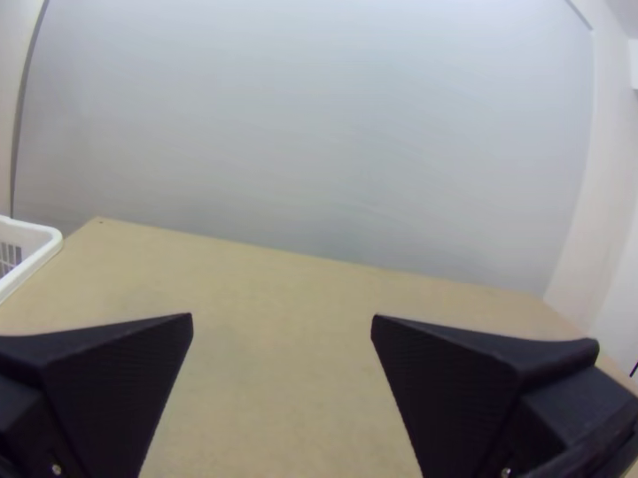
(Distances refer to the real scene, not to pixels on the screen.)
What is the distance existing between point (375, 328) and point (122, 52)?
722 mm

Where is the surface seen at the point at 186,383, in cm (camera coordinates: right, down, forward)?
(-9.6, 10.9, 19.4)

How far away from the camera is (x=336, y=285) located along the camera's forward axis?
43.0cm

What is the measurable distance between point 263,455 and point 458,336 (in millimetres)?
163

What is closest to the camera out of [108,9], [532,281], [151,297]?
[151,297]

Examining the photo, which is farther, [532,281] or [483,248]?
[532,281]

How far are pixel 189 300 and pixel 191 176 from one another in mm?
400

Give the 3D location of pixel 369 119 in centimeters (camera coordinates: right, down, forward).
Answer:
(12.0, -26.7, 64.9)

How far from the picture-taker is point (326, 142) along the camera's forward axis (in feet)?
2.125

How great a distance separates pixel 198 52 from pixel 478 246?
90.2 centimetres

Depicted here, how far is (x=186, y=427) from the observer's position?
15.9 centimetres

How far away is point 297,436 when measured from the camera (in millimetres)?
182

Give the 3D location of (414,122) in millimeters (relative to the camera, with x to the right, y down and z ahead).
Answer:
(233, -276, 671)

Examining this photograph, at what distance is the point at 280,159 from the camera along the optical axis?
0.640 meters

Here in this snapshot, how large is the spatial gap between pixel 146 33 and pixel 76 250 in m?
0.502

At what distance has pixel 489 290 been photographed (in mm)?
619

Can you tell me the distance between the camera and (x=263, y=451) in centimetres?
16.4

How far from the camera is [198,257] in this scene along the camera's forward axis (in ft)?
1.258

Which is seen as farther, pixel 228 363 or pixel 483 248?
pixel 483 248

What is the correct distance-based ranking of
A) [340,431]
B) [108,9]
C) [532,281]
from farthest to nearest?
1. [532,281]
2. [108,9]
3. [340,431]

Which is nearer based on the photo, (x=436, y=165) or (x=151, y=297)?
(x=151, y=297)

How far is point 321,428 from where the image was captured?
0.641 ft

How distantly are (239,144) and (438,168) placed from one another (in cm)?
48.6
